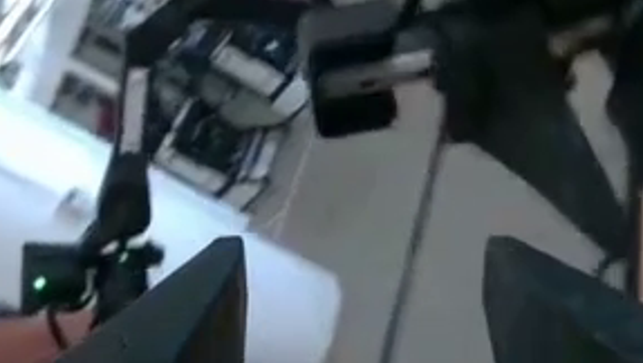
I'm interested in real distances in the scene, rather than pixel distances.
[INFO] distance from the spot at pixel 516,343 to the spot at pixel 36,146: 2.8 metres
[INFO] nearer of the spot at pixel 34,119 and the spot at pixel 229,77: the spot at pixel 34,119
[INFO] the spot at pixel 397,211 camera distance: 3.1 metres
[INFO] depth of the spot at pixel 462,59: 0.2 metres
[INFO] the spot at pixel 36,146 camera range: 2.7 metres
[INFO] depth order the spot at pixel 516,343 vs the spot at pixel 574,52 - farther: the spot at pixel 574,52
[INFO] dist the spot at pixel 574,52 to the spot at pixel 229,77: 5.2 metres
